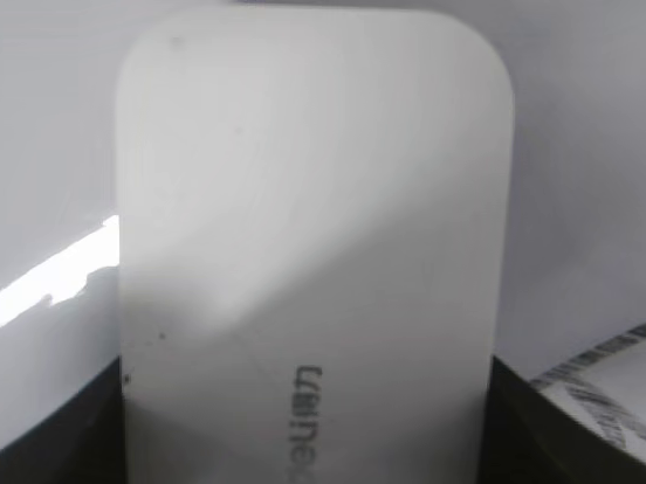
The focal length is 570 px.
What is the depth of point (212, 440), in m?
0.091
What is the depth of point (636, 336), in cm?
14.3
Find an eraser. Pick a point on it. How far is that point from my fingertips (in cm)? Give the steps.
Where the fingertips would meet: pixel (300, 379), depth ≈ 12.1 cm
Eraser: pixel (310, 292), depth ≈ 8.7 cm
Ahead = object depth - fingertip depth = 8.7 - 12.1 = -3.4 cm
Right of the fingertips ≈ 0.2 cm
Down from the fingertips ≈ -2.0 cm
Total distance = √(ahead² + right² + down²) = √((-3.4)² + 0.2² + (-2.0)²) = 3.9 cm
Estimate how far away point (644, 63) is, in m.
0.128
